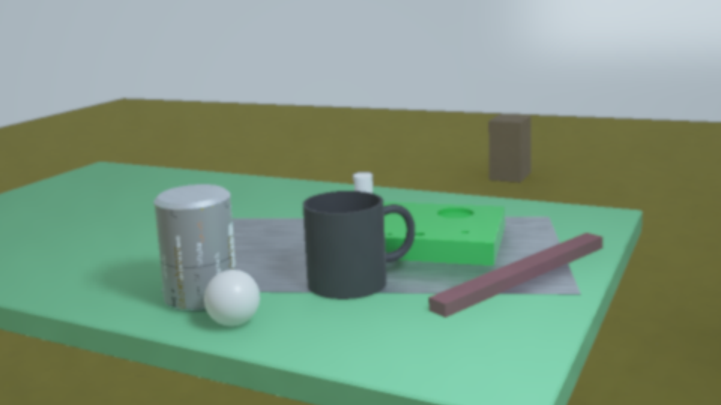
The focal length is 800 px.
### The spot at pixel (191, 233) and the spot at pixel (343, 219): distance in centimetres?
14.5

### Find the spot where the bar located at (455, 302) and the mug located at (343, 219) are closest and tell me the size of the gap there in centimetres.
6.5

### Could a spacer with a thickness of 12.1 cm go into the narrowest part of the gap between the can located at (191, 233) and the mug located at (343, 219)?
No.

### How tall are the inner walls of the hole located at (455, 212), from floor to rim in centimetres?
0.6

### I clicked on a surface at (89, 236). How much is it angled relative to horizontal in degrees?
0

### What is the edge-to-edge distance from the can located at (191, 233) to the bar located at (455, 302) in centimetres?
19.2

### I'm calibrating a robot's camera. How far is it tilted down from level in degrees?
17

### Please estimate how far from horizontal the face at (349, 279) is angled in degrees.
90

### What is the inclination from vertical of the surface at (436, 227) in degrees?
90

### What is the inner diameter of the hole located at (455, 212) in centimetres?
4.4

